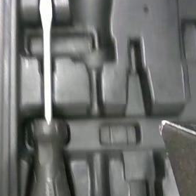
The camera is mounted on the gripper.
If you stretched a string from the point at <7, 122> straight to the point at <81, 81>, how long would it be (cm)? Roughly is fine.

~5 centimetres

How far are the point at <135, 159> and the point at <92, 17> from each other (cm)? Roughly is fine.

~9 centimetres

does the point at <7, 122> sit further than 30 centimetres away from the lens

No

